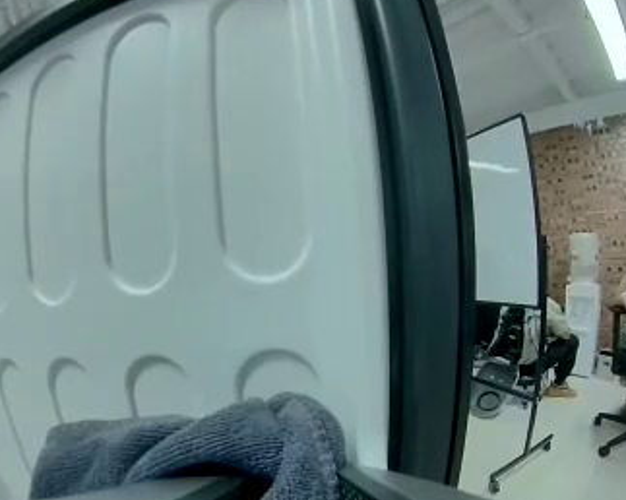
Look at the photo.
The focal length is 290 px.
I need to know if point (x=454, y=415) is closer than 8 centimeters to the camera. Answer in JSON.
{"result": false}

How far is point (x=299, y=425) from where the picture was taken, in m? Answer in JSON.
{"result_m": 0.085}

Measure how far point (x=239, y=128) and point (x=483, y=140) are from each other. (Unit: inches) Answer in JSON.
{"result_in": 66.1}

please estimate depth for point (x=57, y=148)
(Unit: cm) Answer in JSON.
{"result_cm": 13.2}

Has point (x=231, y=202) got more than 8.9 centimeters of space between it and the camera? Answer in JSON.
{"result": true}

